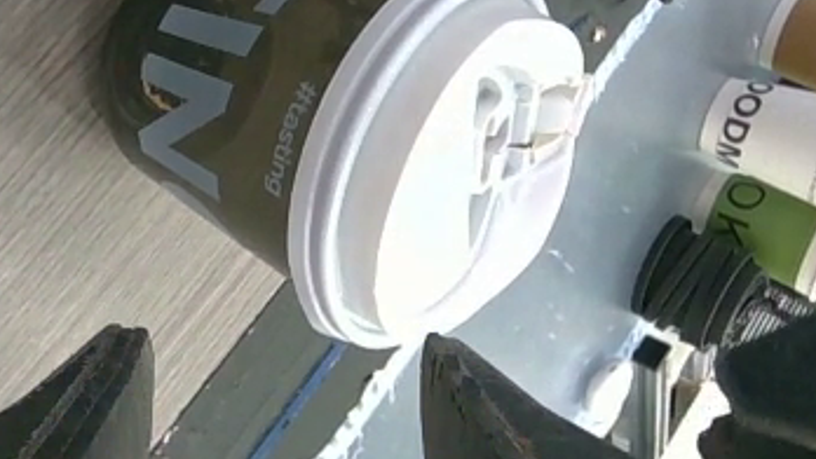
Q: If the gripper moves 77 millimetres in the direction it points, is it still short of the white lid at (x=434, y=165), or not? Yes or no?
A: No
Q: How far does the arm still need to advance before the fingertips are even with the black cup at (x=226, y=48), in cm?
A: About 8.1 centimetres
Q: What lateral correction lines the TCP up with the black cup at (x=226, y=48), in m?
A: 0.013 metres left
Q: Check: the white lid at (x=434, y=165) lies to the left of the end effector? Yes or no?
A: No
